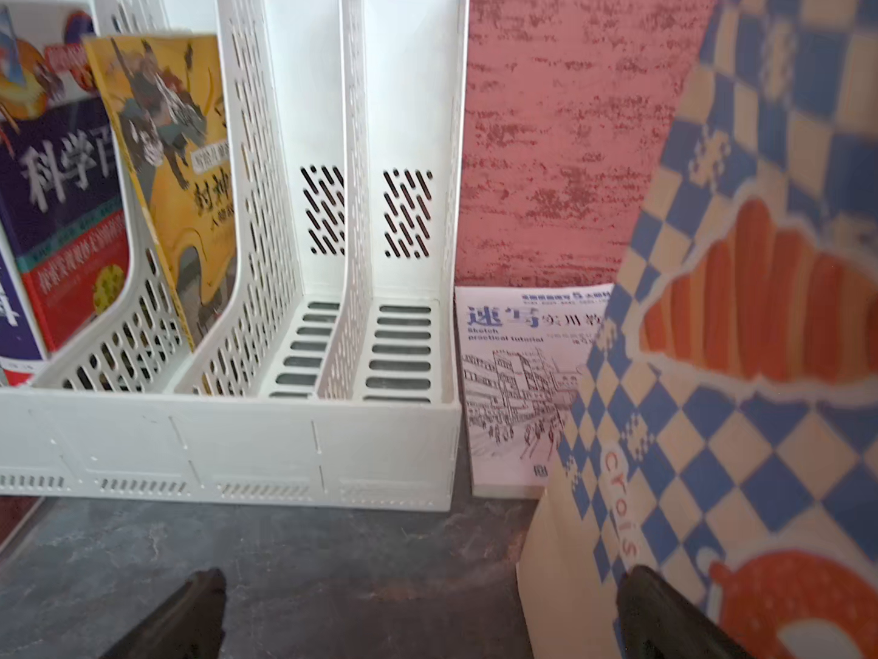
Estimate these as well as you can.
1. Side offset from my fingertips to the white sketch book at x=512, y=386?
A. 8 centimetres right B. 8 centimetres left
A
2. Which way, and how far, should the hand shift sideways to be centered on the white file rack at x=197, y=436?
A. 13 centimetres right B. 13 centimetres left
B
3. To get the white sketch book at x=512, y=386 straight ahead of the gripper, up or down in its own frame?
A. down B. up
A
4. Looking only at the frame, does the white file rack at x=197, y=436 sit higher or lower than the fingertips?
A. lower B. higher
B
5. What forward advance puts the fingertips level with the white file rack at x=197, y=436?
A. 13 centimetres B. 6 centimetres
A
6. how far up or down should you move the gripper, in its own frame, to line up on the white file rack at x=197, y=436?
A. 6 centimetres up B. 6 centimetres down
B
